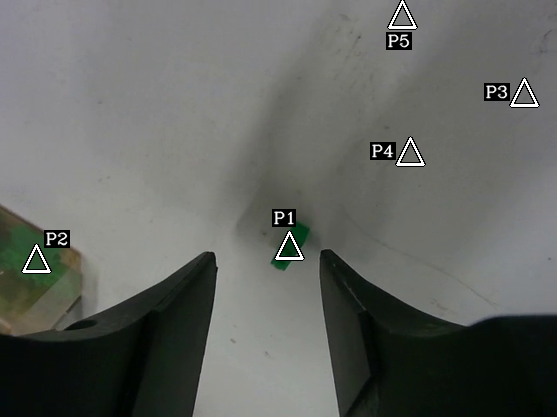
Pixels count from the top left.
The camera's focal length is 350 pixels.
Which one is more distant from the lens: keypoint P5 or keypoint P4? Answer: keypoint P4
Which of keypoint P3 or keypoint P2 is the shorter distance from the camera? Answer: keypoint P3
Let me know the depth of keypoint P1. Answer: 14.8 centimeters
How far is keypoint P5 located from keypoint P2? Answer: 26.8 centimeters
